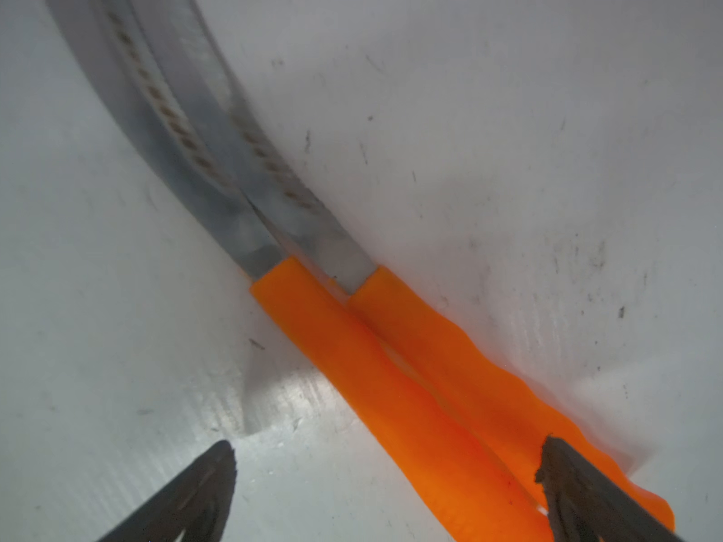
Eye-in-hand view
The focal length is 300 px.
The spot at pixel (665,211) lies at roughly 0.099 m from the camera.
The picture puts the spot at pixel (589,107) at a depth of 0.088 m.
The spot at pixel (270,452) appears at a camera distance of 0.099 m.
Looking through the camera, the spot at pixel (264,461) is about 0.100 m away.
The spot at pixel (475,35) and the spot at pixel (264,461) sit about 0.133 m from each other.
